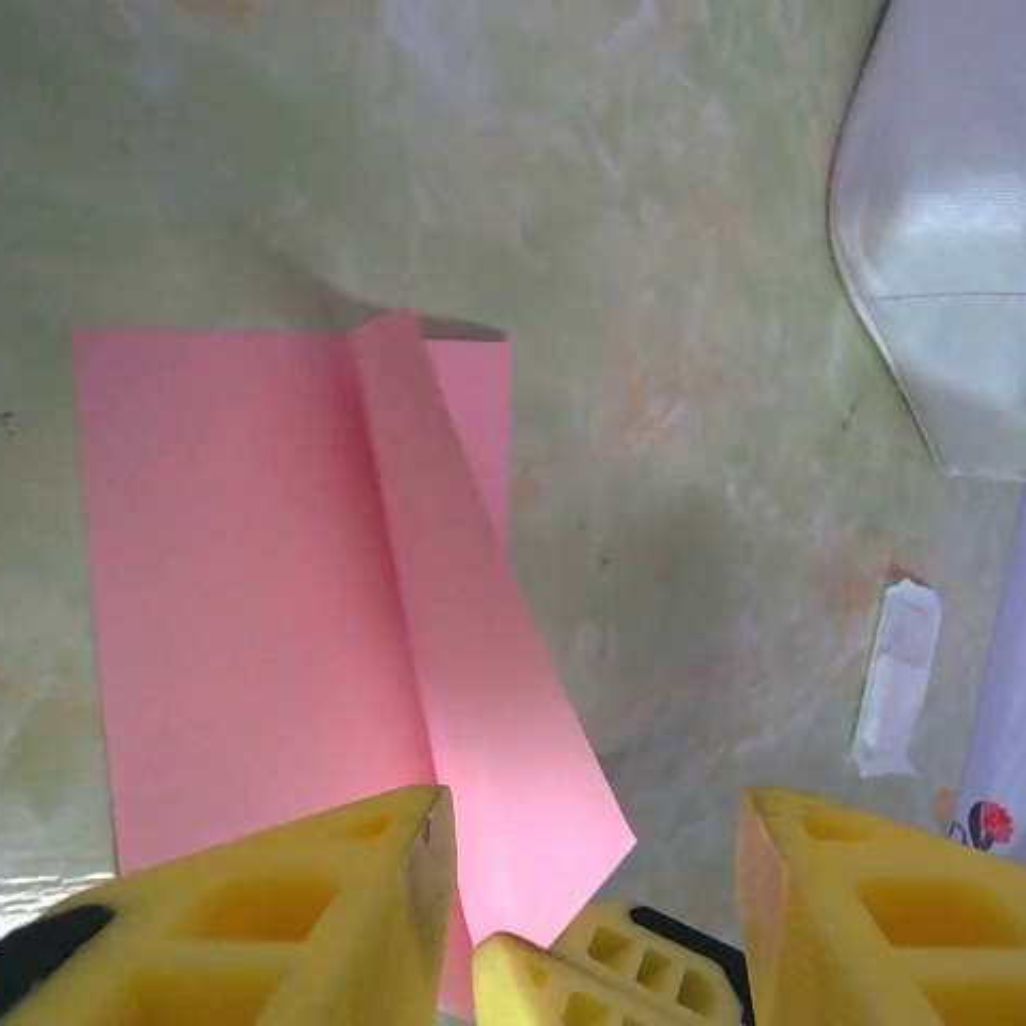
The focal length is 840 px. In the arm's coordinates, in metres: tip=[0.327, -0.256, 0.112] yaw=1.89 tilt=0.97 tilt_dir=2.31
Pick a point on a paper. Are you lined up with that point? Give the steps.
Paper: at (293, 629)
Going straight down, the gripper lands at: (178, 618)
Gap right in the picture ≈ 0.023 m
Gap up in the picture ≈ -0.008 m
Picture right, in the arm's axes = (cos(yaw), sin(yaw)) = (cos(1.89), sin(1.89)) = (-0.314, 0.949)
Picture up, in the arm's axes = (-sin(yaw), cos(yaw)) = (-0.949, -0.314)
Move = gap right * picture right + gap up * picture up = 0.023 * (-0.314, 0.949) + (-0.008) * (-0.949, -0.314) = (0.000, 0.024) m
Goal = tip + move = (0.327, -0.256) + (0.000, 0.024) = (0.327, -0.232) m
Length of the move = sqrt(0.000^2 + 0.024^2) = 0.024 m
Lined up (within 0.02 m)? 0.024 >= 0.02, so no
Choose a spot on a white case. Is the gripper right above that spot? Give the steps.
White case: at (1020, 169)
Going straight down, the gripper lands at: (178, 618)
Gap right in the picture ≈ 0.257 m
Gap up in the picture ≈ 0.115 m
Picture right, in the arm's axes = (cos(yaw), sin(yaw)) = (cos(1.89), sin(1.89)) = (-0.314, 0.949)
Picture up, in the arm's axes = (-sin(yaw), cos(yaw)) = (-0.949, -0.314)
Move = gap right * picture right + gap up * picture up = 0.257 * (-0.314, 0.949) + 0.115 * (-0.949, -0.314) = (-0.190, 0.208) m
Goal = tip + move = (0.327, -0.256) + (-0.190, 0.208) = (0.137, -0.048) m
Length of the move = sqrt((-0.190)^2 + 0.208^2) = 0.282 m
Lined up (within 0.02 m)? 0.282 >= 0.02, so no
